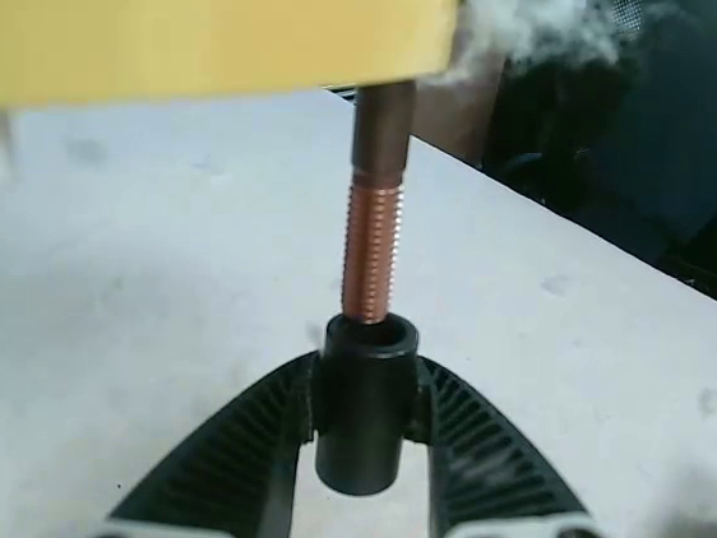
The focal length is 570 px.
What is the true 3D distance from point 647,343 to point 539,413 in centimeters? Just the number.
11.4

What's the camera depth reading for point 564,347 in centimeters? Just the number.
32.9

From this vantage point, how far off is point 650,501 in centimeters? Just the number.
25.6

